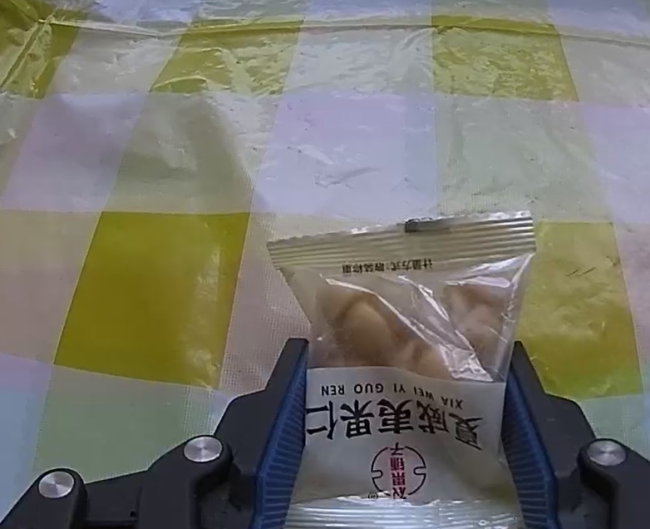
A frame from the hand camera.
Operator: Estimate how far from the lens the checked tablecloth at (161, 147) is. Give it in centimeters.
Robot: 17.6 centimeters
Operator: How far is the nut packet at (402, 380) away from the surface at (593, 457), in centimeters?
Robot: 4.3 centimeters
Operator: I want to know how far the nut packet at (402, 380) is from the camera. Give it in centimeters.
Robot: 10.4 centimeters
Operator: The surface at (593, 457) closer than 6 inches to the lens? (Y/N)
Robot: Y
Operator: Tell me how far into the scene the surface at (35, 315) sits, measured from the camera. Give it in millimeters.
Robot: 147 millimeters
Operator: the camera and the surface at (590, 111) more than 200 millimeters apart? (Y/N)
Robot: N
